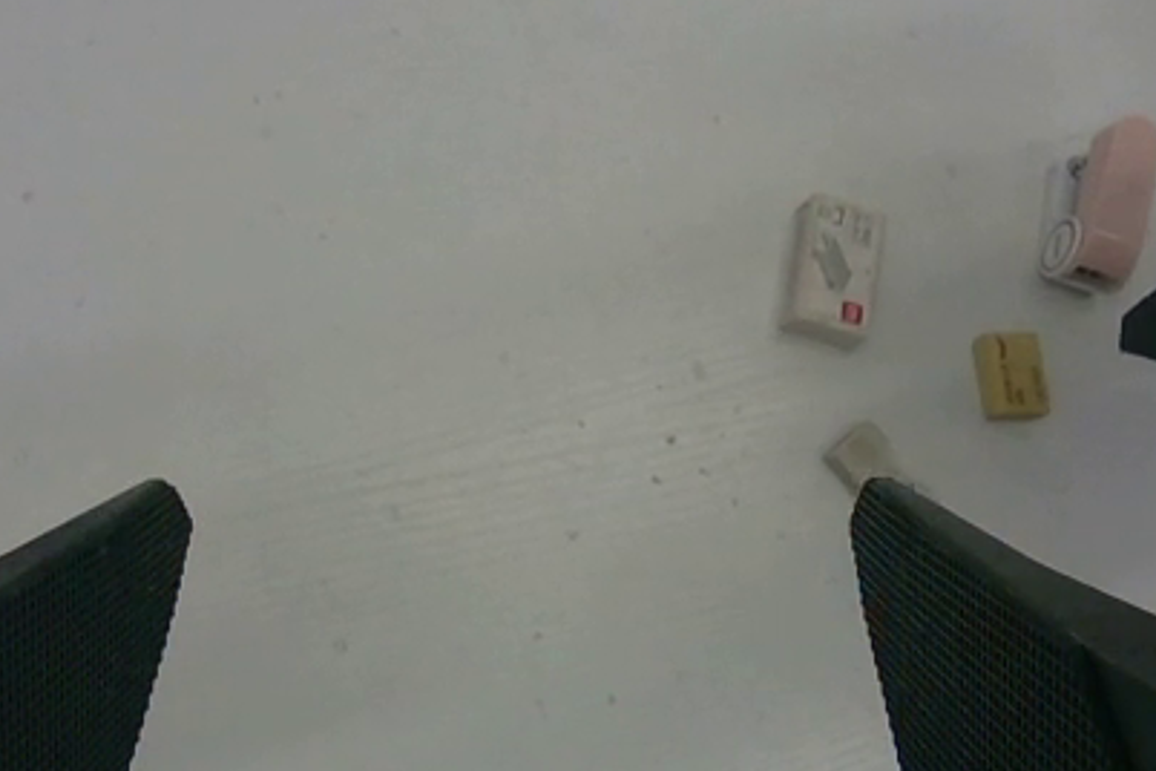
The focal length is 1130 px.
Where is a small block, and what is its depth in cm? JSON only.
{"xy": [1013, 384], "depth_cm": 42.3}
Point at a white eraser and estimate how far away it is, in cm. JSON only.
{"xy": [841, 237], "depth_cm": 42.3}
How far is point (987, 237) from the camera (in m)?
0.453
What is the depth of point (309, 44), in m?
0.422
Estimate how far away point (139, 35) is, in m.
0.411
